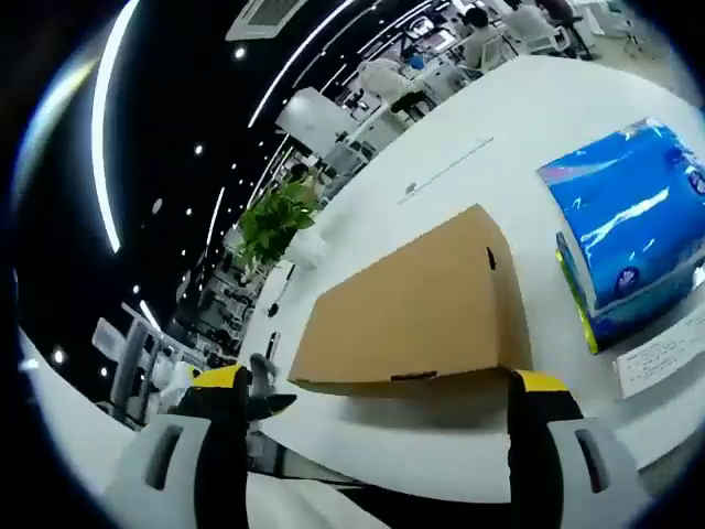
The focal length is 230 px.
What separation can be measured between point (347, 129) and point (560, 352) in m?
5.55

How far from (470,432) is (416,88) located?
2794 millimetres

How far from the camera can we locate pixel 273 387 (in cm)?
60.5

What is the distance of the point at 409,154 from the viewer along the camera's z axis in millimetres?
716

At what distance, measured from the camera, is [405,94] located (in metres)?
1.92

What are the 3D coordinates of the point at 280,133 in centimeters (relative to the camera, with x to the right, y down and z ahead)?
(-226.5, -336.7, 476.2)

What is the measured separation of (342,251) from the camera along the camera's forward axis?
2.317 feet

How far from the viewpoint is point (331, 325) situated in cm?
29.7

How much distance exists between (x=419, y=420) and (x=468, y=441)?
7.1cm

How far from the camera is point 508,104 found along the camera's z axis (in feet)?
1.31

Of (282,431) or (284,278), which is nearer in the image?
(282,431)

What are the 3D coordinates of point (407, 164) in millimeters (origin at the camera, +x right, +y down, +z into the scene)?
(113, -330, 678)

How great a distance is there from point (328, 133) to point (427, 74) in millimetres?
3206

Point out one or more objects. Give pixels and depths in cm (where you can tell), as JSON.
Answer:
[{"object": "table", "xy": [529, 99], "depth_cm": 34.0}, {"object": "blue plastic-wrapped soft pack", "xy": [633, 226]}, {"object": "white paper sheet", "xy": [661, 358]}]

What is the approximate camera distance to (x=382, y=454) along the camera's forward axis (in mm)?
229

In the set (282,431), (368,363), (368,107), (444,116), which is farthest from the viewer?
(368,107)

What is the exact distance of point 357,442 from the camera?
0.27 m

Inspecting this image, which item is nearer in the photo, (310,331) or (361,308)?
(361,308)
